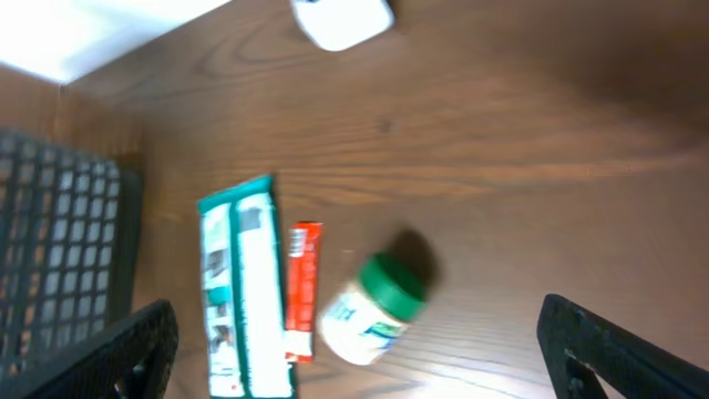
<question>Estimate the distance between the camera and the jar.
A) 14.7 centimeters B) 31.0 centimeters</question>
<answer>B</answer>
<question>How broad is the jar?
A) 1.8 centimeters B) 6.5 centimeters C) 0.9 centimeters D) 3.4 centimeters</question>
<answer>B</answer>
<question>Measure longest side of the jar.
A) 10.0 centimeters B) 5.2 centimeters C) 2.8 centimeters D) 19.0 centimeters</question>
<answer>A</answer>
